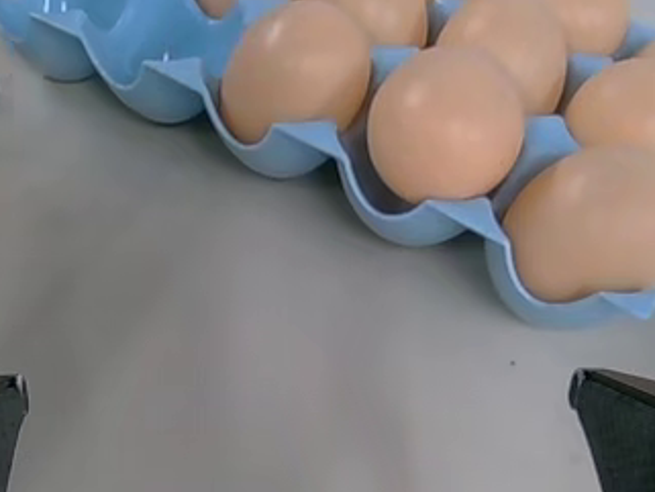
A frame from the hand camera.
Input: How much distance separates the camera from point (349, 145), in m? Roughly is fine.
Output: 0.24 m
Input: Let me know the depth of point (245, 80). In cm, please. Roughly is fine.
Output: 24 cm
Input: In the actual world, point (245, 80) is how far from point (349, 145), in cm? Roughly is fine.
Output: 4 cm
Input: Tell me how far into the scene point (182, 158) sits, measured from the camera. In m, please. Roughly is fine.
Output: 0.27 m
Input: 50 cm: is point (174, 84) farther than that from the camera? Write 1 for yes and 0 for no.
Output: 0
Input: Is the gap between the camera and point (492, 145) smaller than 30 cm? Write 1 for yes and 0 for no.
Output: 1
